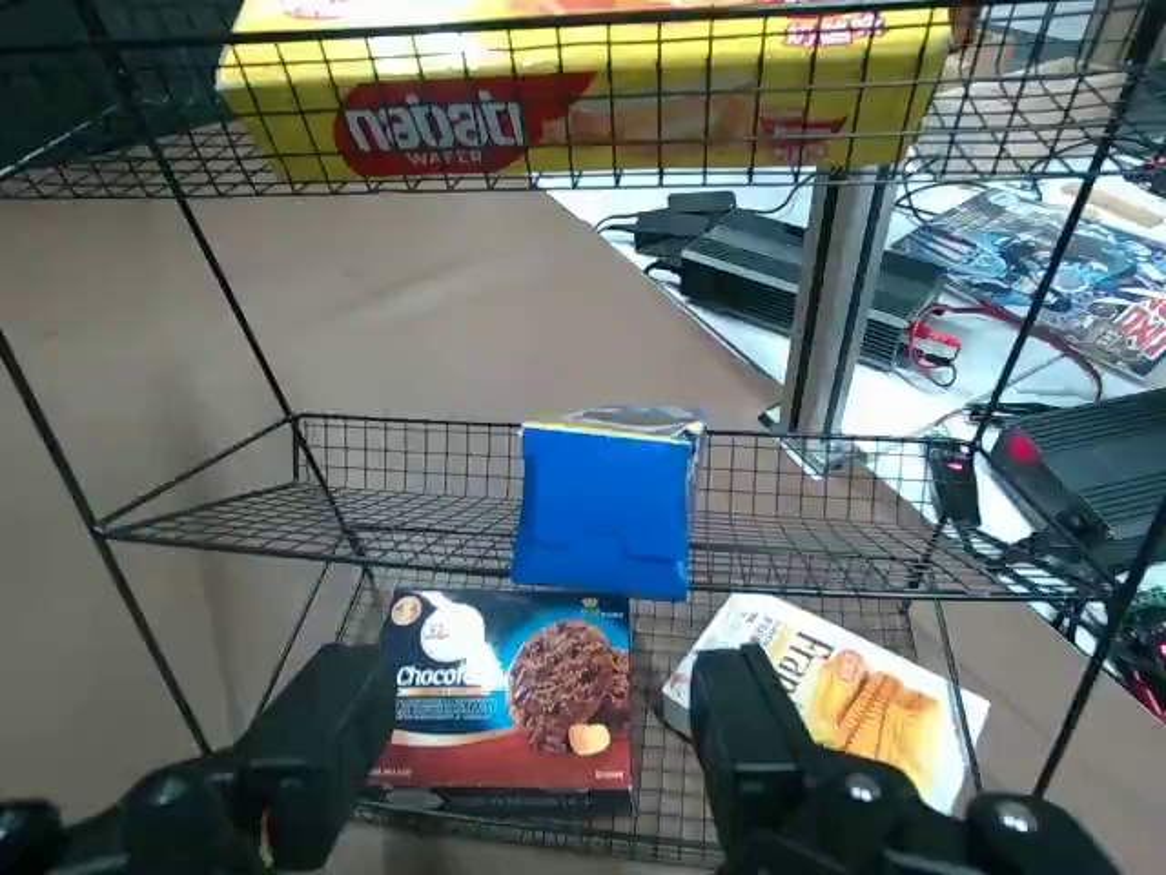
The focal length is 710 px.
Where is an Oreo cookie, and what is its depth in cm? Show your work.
Position in the image: (603, 505)
Edges: (523, 492), (692, 507)
Size in the image = √((692 − 523)² + (507 − 492)²) = 170 px
Actual size ≈ 5.4 cm
Distance from the camera = focal length × actual size ÷ size in the image = 710 × 5.4 ÷ 170 = 22.6 cm
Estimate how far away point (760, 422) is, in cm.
63.4
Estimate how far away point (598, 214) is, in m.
0.94
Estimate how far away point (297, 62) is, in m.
0.19
